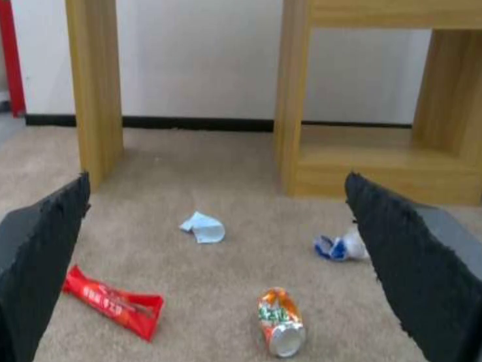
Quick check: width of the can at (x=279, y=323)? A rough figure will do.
roughly 7 centimeters
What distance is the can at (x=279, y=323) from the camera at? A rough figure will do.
roughly 54 centimeters
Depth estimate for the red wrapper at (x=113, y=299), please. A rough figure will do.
roughly 60 centimeters
